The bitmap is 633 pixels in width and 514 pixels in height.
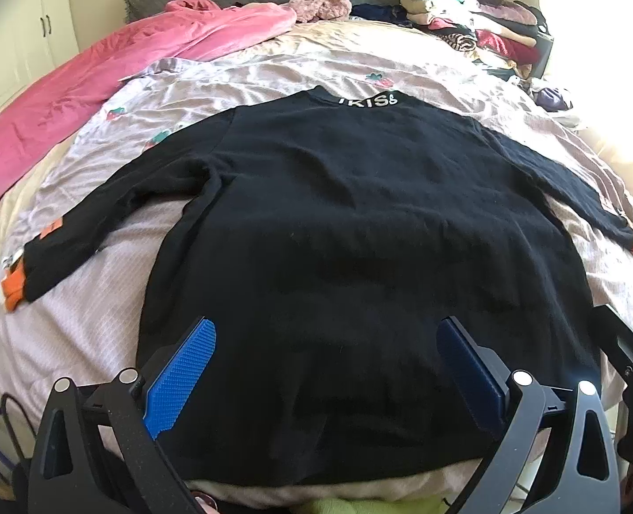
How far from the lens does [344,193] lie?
237 mm

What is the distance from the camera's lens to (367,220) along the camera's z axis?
20.8 centimetres

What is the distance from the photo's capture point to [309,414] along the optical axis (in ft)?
0.480

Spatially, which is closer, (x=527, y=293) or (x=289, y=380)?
(x=289, y=380)

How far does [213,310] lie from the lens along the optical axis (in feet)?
0.550

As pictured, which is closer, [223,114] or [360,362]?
[360,362]

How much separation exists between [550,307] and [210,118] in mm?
445

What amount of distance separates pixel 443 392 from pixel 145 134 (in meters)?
0.470

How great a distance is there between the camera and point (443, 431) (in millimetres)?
141

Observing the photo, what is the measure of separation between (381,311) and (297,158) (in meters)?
0.179

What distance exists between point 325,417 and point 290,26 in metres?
1.274

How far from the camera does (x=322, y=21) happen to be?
109.1 centimetres

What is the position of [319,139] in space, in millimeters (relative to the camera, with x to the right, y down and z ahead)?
(3, -134, 291)

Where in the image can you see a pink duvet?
(104, 79)

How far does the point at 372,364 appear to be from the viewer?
15.8cm

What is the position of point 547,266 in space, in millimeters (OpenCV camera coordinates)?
(220, 12, 191)

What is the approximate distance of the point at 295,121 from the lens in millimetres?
311

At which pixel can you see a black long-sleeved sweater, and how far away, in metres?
(360, 238), 0.197 metres

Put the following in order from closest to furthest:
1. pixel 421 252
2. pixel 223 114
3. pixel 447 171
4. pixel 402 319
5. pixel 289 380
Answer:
1. pixel 289 380
2. pixel 402 319
3. pixel 421 252
4. pixel 447 171
5. pixel 223 114
